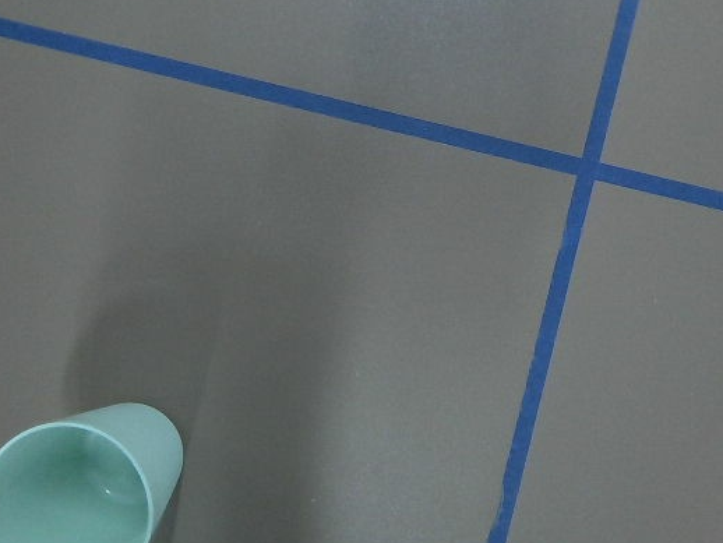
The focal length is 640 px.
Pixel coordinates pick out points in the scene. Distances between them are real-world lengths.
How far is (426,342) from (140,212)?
0.568ft

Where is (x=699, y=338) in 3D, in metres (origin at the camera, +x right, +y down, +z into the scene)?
(0.187, 0.037, 0.355)

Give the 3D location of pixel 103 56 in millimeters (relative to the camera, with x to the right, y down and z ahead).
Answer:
(-142, -118, 351)

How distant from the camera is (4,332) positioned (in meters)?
0.36

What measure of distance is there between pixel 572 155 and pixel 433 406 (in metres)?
0.16

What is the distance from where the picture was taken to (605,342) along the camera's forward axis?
0.35 meters

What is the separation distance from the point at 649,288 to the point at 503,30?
0.16 meters

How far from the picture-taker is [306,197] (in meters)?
0.35

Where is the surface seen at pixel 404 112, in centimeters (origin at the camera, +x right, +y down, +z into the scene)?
(2.3, -8.8, 35.2)

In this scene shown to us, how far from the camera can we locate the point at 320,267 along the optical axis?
0.35 metres

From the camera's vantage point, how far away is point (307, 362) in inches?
14.06

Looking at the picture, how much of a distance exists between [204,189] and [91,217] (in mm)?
64

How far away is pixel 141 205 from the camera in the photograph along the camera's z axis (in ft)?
1.16

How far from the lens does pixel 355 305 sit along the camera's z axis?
356 mm

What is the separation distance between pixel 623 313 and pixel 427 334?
0.355 ft

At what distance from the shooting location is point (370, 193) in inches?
13.92

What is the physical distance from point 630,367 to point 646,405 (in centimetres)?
2.3

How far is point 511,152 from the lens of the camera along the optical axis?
0.35 meters
